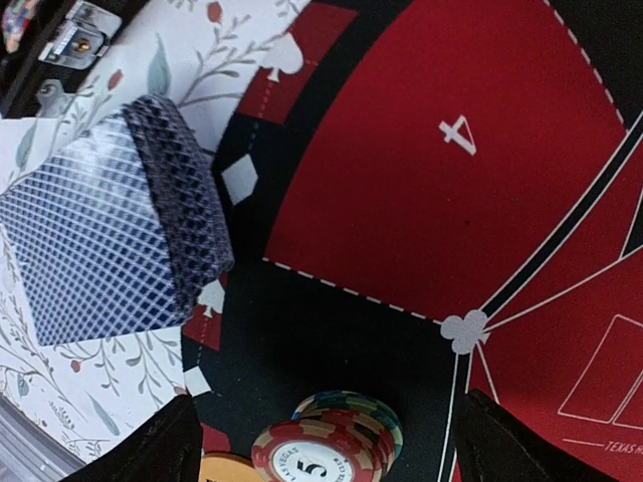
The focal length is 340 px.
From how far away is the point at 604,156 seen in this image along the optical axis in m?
0.083

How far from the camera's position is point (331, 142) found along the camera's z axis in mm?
99

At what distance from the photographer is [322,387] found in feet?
0.377

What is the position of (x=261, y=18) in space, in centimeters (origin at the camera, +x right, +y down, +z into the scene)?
(-2.0, -7.3, 9.6)

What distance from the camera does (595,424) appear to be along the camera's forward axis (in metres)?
0.099

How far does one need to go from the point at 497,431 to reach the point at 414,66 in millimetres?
102

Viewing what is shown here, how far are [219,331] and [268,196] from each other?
53 millimetres

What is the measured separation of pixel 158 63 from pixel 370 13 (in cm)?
7.7

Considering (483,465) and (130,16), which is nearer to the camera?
(483,465)

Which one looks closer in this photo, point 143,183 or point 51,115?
point 143,183

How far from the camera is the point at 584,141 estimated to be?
0.275 feet

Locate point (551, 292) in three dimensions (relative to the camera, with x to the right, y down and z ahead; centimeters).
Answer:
(7.5, 1.8, 9.5)

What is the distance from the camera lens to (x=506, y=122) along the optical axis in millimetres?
88

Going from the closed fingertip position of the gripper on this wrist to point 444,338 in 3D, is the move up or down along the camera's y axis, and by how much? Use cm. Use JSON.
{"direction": "up", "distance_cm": 2.0}

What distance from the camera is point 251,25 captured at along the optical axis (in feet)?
0.319

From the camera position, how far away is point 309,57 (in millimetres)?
95

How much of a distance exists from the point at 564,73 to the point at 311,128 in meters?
0.084

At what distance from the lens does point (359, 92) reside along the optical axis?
3.72 inches

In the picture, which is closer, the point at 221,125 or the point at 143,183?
the point at 143,183

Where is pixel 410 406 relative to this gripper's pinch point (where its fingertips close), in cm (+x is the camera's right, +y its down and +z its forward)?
(3.0, 0.8, 1.7)

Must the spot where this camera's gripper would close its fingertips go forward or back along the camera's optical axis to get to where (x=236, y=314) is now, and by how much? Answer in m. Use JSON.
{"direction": "forward", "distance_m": 0.022}

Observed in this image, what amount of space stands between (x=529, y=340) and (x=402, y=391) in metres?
0.048

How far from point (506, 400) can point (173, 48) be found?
0.581 feet

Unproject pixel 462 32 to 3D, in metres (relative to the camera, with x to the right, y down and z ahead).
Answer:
(0.042, -0.062, 0.085)

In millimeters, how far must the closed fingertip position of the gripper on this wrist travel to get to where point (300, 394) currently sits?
26
